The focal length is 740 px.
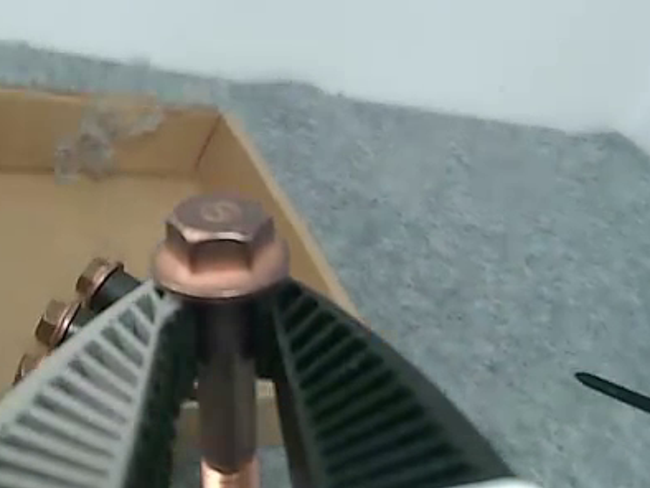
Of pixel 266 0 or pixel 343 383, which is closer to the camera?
pixel 343 383

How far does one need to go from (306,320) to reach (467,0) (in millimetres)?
455

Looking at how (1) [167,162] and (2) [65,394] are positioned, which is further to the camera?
(1) [167,162]

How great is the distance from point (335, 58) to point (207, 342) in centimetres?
40.9

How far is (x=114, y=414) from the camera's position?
0.091 m

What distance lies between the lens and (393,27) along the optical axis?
50.2 cm

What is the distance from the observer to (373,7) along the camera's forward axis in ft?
1.586

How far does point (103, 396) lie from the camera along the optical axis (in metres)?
0.094

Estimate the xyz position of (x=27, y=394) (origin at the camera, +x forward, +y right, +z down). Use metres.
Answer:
(0.092, -0.037, 0.019)

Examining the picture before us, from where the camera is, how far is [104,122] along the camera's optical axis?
31.3cm

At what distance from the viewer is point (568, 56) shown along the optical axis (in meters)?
0.598

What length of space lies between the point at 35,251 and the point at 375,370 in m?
0.220

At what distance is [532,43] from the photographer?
0.570 meters

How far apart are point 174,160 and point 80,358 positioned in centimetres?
25.1

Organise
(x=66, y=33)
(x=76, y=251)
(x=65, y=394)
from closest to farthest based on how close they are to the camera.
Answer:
1. (x=65, y=394)
2. (x=76, y=251)
3. (x=66, y=33)

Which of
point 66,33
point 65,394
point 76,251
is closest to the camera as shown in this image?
point 65,394

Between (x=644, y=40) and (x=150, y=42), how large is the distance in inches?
16.42

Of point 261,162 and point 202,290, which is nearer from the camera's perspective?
point 202,290

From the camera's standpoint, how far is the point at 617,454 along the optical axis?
36.1 centimetres

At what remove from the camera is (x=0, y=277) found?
266 millimetres

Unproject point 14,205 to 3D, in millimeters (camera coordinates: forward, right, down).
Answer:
(296, -126, -16)

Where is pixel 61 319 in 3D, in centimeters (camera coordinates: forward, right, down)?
(23.9, -8.5, 2.4)

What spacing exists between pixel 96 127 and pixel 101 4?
12.8 centimetres
